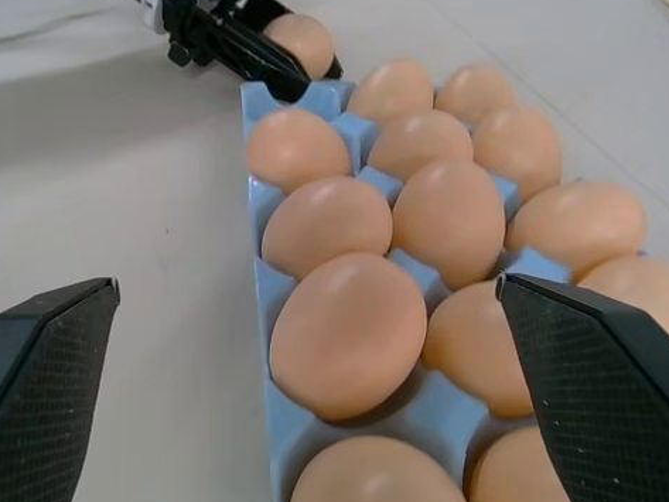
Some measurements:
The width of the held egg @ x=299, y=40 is 3.8 centimetres.
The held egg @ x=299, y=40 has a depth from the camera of 31.1 centimetres.
